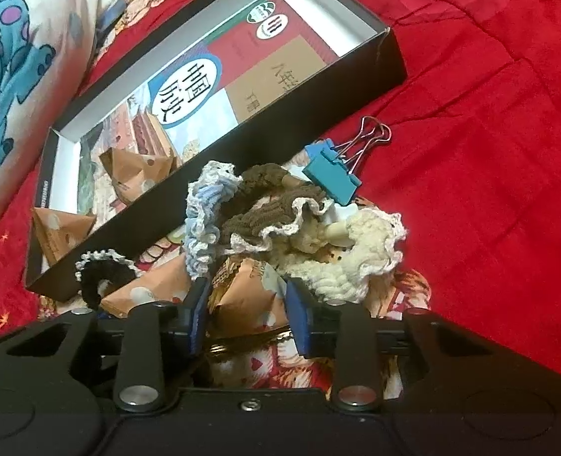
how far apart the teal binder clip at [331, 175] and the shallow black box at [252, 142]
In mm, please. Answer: About 51 millimeters, straight-line.
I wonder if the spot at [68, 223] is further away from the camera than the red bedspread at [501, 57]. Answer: Yes.
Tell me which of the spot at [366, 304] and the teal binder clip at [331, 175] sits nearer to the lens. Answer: That would be the spot at [366, 304].
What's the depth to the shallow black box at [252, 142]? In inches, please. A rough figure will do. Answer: I'd estimate 8 inches.
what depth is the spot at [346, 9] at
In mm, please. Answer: 217 millimeters.
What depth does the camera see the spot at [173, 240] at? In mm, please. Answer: 235 millimeters, roughly.
